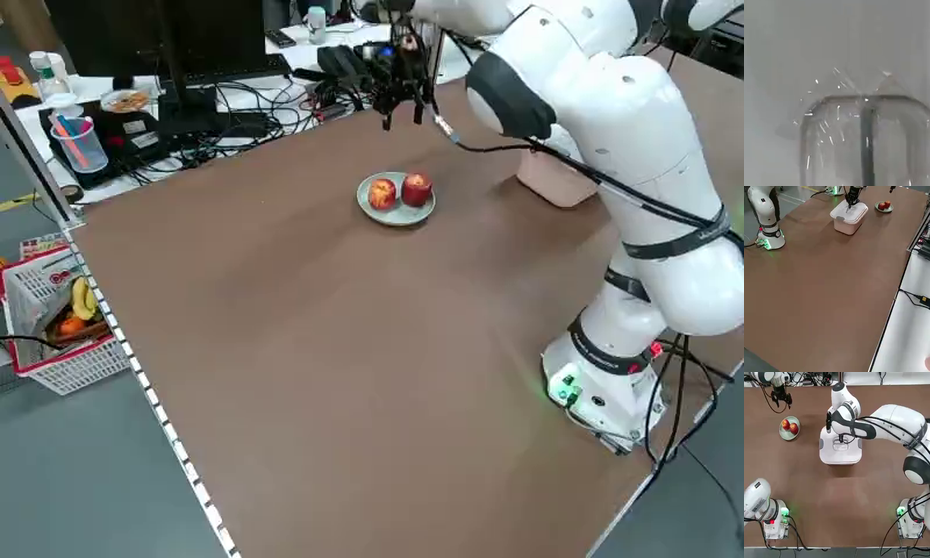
Along the viewing direction, how far away is the surface at <916, 134>, in centimetres? A rough figure will do. Write numbers in words.
Answer: Fifteen centimetres
Camera-to-surface at <824, 15> range, in centimetres? A rough figure will do. Write numbers in words.
Answer: Seventeen centimetres
farther from camera: the surface at <797, 158> or the surface at <899, 80>?
Answer: The surface at <797, 158>
What's the camera's distance to the surface at <749, 122>, in centimetres? A rough figure will do. Write numbers in words.
Answer: Nineteen centimetres
